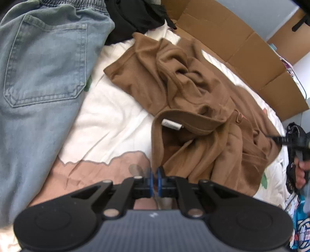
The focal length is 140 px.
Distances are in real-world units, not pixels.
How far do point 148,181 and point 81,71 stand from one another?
205mm

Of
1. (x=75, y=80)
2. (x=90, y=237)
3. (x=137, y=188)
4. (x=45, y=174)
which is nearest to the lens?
(x=90, y=237)

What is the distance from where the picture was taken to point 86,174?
7.14 inches

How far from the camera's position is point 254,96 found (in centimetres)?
48.1

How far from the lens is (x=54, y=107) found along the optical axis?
170 mm

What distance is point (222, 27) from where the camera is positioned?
1.398ft

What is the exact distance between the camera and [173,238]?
4.4 centimetres

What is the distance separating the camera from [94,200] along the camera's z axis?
0.215 ft

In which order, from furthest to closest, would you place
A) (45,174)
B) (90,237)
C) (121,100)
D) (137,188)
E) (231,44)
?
(231,44) > (121,100) > (45,174) > (137,188) > (90,237)

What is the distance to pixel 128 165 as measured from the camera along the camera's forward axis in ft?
0.666

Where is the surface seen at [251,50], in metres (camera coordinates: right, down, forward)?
(0.413, -0.367, 0.428)

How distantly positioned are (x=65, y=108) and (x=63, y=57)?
0.088 meters

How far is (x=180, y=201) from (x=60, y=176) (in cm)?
17.8

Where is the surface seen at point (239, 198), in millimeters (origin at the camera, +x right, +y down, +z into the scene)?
(47, 34, 64)

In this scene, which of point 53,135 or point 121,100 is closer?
point 53,135

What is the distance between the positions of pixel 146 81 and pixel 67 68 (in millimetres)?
141

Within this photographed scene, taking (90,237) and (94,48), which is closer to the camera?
(90,237)

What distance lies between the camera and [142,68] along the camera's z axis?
24.0 cm

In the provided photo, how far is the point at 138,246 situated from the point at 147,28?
42.5cm

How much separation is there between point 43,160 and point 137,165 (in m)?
0.138

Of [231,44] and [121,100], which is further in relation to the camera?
[231,44]

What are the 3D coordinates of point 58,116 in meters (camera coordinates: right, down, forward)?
(-0.139, -0.029, 0.173)

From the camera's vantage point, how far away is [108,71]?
0.756 ft
